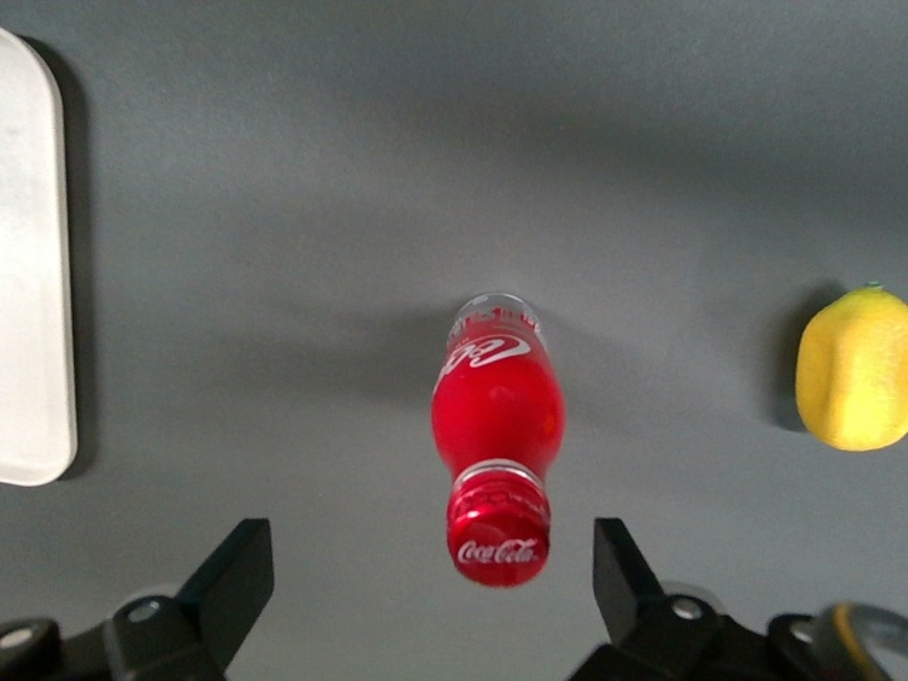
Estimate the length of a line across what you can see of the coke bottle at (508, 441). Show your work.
True span: about 4.3 cm
Edge pixels: (434, 441), (561, 441)
Span in the image = 561 - 434 = 127 px
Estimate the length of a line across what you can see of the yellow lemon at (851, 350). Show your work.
True span: about 8.1 cm
Edge pixels: (851, 291), (851, 450)
Span in the image = 450 - 291 = 159 px
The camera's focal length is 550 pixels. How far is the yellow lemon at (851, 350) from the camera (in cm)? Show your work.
Depth = focal length * true span / span in the image = 550 * 8.1 / 159 = 28.0 cm
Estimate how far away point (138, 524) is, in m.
0.36
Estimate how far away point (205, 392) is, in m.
0.33
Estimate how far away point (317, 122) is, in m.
0.28
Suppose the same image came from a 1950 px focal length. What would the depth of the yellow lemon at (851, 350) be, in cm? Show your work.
Depth = focal length * true span / span in the image = 1950 * 8.1 / 159 = 99.3 cm
